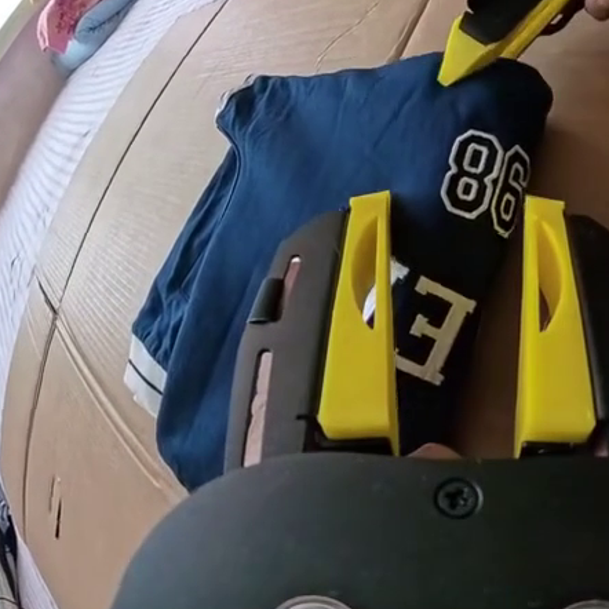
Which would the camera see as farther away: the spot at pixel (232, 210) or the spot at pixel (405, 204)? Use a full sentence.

Of the spot at pixel (232, 210) and the spot at pixel (405, 204), the more distant from the viewpoint is the spot at pixel (232, 210).

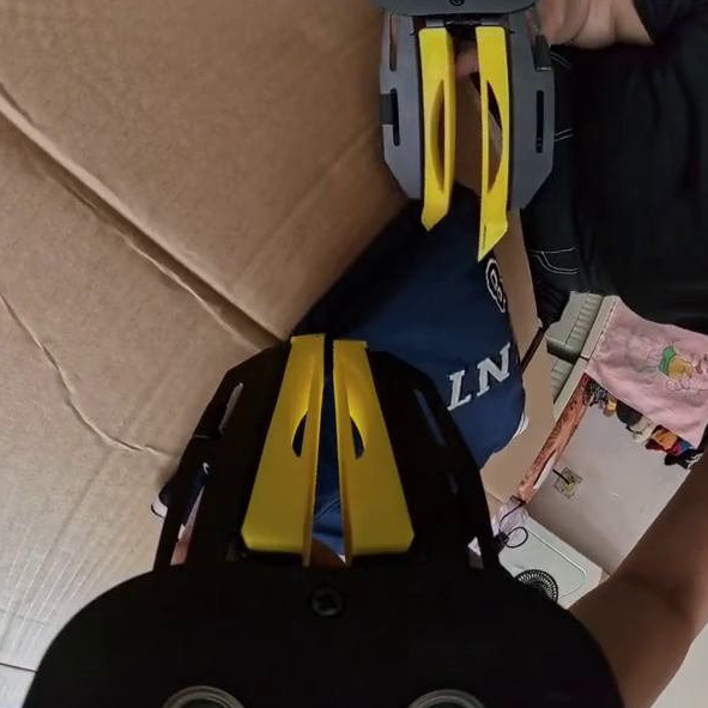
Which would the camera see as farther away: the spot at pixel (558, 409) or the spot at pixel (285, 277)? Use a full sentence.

Of the spot at pixel (558, 409) and the spot at pixel (285, 277), the more distant from the viewpoint is the spot at pixel (558, 409).

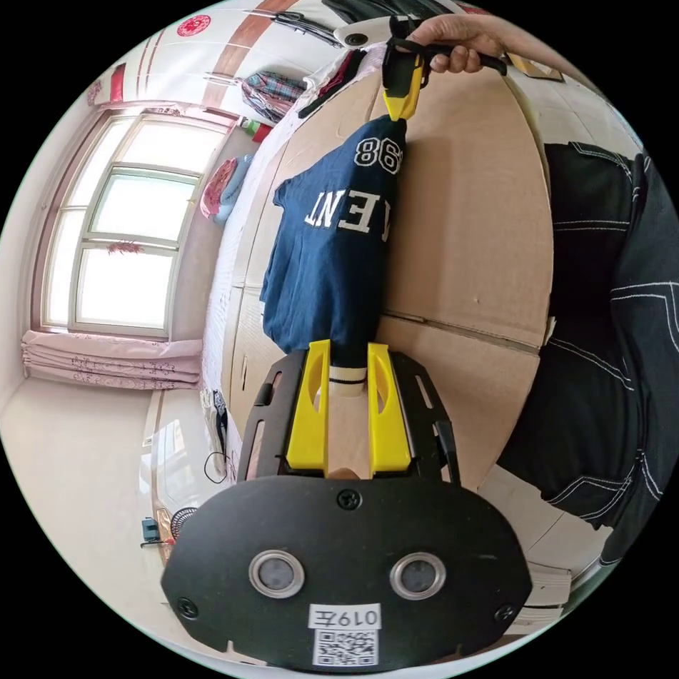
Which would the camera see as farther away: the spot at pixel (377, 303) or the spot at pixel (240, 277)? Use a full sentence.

Of the spot at pixel (377, 303) and the spot at pixel (240, 277), the more distant from the viewpoint is the spot at pixel (240, 277).

